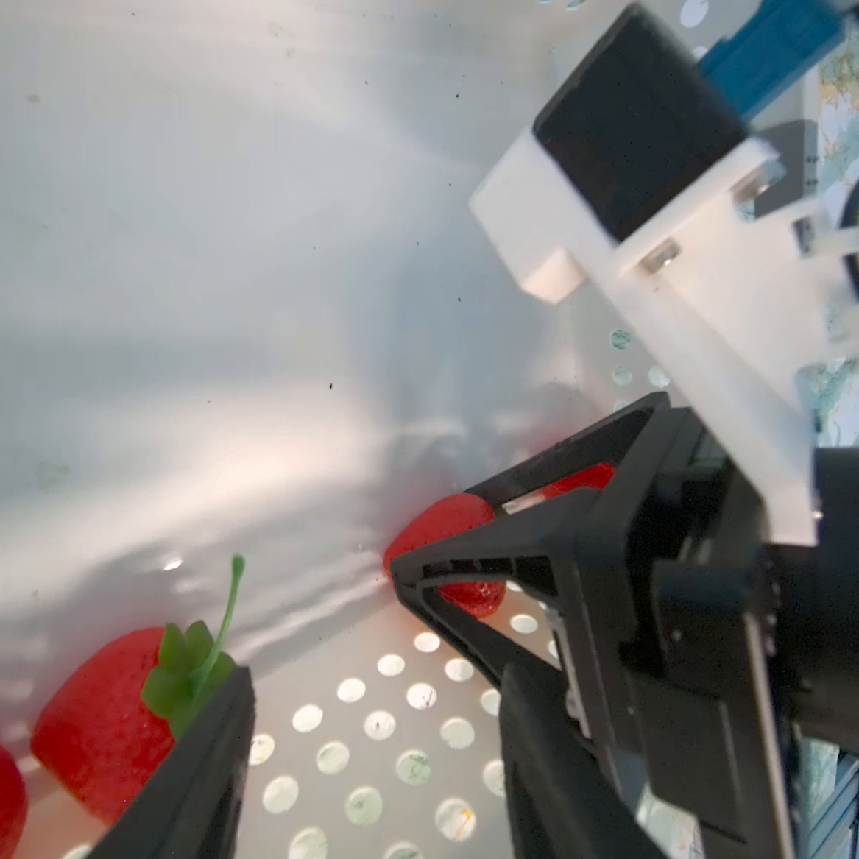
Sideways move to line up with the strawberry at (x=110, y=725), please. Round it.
left: 2 inches
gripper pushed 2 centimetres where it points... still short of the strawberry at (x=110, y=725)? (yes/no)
no
